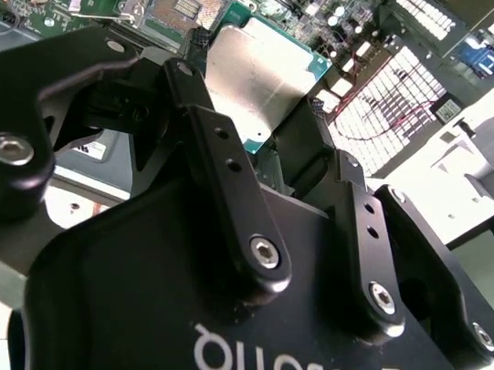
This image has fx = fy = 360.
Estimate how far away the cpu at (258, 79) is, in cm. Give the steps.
Physical span ≈ 4.5 cm
Edges: (214, 40), (291, 108)
Span in the image = sqrt((291 - 214)^2 + (108 - 40)^2) = 103 px
Depth = focal length * physical span / span in the image = 360 * 4.5 / 103 = 15.7 cm
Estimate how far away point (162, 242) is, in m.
0.070
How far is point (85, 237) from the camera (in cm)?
6.3
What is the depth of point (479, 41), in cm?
21.6
